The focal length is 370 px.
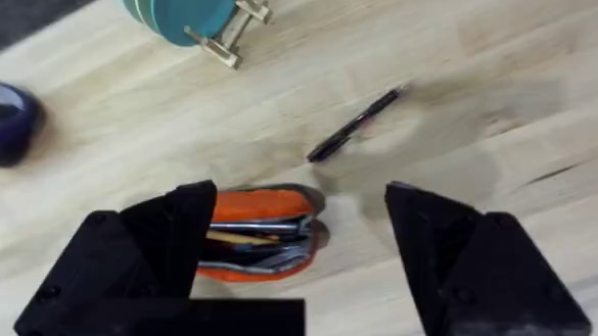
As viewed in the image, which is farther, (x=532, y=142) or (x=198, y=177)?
(x=198, y=177)

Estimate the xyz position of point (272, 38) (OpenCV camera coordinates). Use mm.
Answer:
(-33, -160, 457)

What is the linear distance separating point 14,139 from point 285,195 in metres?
0.40

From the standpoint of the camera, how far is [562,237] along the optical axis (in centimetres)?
38.7

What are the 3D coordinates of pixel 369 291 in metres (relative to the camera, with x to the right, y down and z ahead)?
(0.082, 0.143, 0.435)

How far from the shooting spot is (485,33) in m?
0.40

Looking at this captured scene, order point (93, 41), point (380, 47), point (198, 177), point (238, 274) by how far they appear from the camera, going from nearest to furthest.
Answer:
point (238, 274) → point (380, 47) → point (198, 177) → point (93, 41)

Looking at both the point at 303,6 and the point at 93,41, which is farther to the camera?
the point at 93,41

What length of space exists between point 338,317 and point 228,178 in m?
0.21

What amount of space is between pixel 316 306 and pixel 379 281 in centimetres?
8.3

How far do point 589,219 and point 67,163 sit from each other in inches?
25.34

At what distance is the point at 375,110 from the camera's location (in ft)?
1.39

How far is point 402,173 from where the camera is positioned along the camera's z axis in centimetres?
42.4

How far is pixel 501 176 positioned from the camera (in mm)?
400

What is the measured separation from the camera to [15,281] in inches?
21.86

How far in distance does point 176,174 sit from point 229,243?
0.13m

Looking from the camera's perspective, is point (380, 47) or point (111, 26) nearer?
point (380, 47)

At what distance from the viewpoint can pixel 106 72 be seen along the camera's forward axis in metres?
0.51

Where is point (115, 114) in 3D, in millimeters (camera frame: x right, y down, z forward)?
(-251, -73, 510)

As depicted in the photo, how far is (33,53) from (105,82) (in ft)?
0.43

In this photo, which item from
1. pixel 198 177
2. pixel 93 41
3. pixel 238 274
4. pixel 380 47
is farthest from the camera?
pixel 93 41

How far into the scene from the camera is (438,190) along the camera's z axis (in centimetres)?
41.6

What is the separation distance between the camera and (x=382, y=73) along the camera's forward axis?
428 mm
